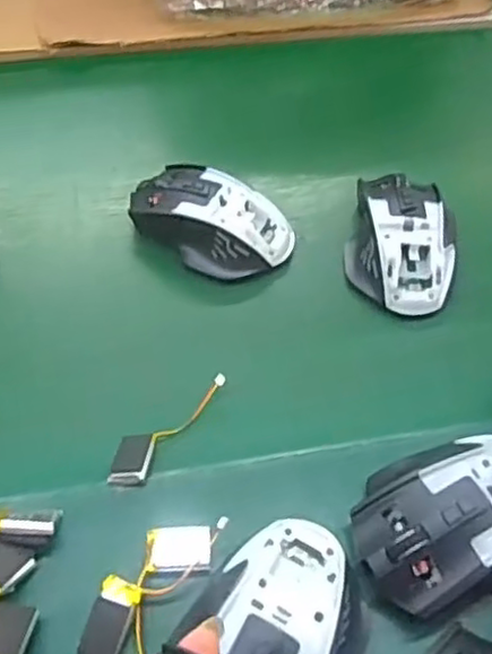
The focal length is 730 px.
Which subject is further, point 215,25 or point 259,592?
point 215,25

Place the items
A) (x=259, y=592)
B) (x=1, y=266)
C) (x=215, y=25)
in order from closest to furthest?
(x=259, y=592)
(x=1, y=266)
(x=215, y=25)

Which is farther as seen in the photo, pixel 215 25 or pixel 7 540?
pixel 215 25

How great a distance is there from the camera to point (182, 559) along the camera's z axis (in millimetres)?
380

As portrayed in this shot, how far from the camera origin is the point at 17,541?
375 mm

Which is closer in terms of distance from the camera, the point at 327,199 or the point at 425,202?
the point at 425,202

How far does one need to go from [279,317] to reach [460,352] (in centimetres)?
11.8

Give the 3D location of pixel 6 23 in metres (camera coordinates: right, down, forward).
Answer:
(-0.220, -0.278, 0.641)

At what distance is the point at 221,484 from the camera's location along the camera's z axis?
413mm

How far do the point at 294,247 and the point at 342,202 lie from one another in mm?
57

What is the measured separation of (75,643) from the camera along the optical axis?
14.36 inches

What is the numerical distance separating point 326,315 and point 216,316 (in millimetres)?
73

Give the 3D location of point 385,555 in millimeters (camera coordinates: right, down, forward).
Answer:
(67, 108, 366)

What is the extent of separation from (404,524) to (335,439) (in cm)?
8.3

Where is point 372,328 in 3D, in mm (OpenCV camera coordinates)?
(83, 0, 480)

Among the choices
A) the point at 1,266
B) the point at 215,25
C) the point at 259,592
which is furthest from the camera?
the point at 215,25

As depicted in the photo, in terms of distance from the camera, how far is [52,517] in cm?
38.2

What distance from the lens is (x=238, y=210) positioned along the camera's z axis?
0.488 m

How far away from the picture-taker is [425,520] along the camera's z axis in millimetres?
367

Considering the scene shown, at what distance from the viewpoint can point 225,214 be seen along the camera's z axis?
1.583 feet

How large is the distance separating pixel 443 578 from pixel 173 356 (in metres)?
0.208

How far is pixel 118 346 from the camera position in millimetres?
482

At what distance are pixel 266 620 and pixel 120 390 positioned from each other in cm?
17.9
